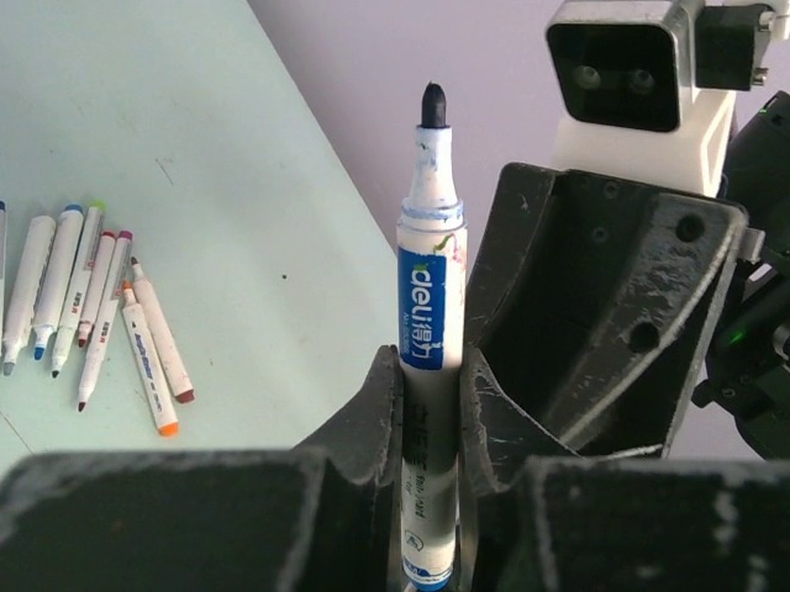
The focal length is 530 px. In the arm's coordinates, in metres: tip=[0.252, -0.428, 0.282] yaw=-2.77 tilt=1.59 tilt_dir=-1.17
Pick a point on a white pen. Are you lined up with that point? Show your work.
White pen: pixel (42, 225)
Spot straight below the gripper: (47, 547)
Error right in the image ~ -0.087 m
Error up in the image ~ 0.171 m
Image right, in the arm's axes = (cos(yaw), sin(yaw)) = (cos(-2.77), sin(-2.77)) = (-0.932, -0.363)
Image up, in the arm's axes = (-sin(yaw), cos(yaw)) = (0.363, -0.932)
Move = error right * image right + error up * image up = -0.087 * (-0.932, -0.363) + 0.171 * (0.363, -0.932) = (0.143, -0.128) m
New position = tip + move = (0.252, -0.428) + (0.143, -0.128) = (0.395, -0.556) m
Length of the move = sqrt(0.143**2 + (-0.128)**2) = 0.192 m
Lined up (within 0.02 m)? 0.192 >= 0.02, so no
